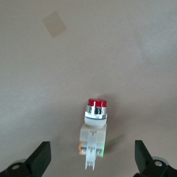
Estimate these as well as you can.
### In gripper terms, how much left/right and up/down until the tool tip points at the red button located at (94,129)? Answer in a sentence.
Jog 0.1 cm right and 1.3 cm up.

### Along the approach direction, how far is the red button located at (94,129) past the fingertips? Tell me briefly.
About 1.2 cm, forward only.

